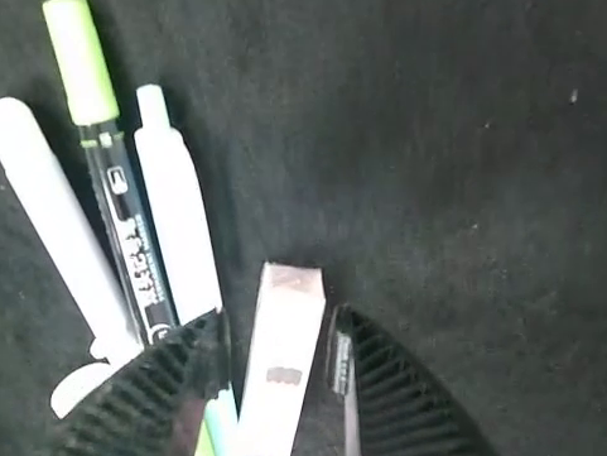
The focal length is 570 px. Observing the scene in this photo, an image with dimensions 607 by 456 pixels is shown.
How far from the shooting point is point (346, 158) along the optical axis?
5.48 inches

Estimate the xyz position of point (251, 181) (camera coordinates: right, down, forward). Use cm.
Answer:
(-1.3, -1.2, 14.2)

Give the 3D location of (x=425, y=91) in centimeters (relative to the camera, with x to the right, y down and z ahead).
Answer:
(2.7, -3.0, 13.2)

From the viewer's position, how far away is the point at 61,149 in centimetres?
13.8

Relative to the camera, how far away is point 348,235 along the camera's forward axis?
0.149 meters

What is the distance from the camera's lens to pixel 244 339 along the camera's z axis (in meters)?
0.167

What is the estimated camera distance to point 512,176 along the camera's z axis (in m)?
0.141

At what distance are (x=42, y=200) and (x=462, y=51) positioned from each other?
10.0cm

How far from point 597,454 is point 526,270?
0.261 feet

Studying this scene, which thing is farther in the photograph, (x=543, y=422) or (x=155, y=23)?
(x=543, y=422)

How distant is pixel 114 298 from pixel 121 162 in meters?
0.037

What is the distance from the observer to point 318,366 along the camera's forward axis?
17.3 cm

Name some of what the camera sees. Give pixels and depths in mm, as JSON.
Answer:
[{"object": "white pen", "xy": [176, 220], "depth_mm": 134}, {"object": "highlighter", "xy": [105, 207], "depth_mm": 133}, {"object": "pink eraser", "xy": [282, 373], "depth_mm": 155}]

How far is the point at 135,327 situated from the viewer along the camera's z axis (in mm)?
148

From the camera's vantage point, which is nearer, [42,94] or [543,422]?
[42,94]

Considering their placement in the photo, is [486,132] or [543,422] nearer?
[486,132]

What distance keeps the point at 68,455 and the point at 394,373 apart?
6.0cm

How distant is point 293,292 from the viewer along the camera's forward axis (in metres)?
0.143
